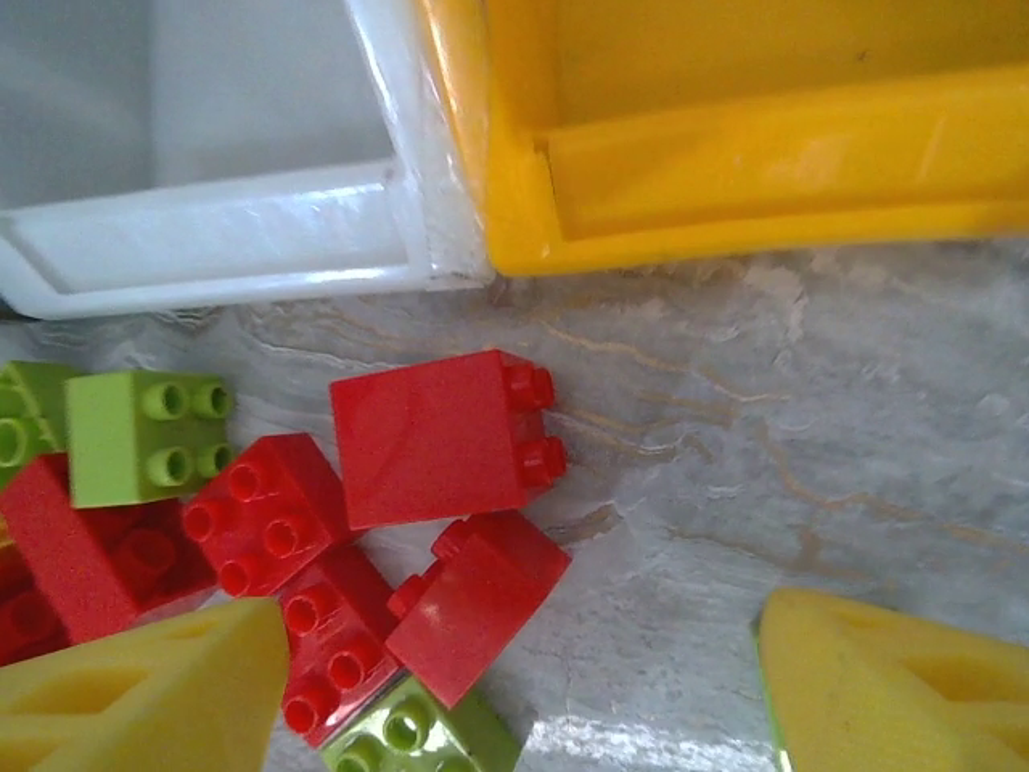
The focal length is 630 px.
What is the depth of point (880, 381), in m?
0.136
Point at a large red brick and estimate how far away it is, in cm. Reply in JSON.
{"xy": [426, 436], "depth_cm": 12.8}
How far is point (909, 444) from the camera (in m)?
0.134
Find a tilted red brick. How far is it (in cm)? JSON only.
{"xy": [475, 603], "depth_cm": 12.5}
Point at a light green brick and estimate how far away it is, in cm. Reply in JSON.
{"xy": [147, 425], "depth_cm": 14.8}
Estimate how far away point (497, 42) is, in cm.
9.7
